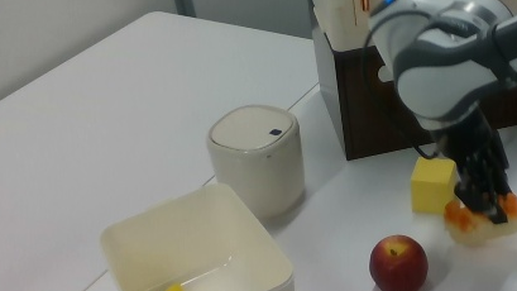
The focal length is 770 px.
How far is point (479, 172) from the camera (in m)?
1.030
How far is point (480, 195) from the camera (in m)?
1.017
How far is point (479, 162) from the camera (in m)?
1.033
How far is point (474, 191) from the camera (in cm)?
100.6
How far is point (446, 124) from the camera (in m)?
0.985
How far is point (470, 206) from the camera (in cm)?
103.1
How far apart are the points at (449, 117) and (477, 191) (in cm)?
19.2
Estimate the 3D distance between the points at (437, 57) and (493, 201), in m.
0.303
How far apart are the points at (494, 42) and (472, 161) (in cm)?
28.1
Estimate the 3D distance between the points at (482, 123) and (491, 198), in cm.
10.7
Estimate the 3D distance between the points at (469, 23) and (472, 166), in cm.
22.9
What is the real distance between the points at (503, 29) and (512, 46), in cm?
1.9
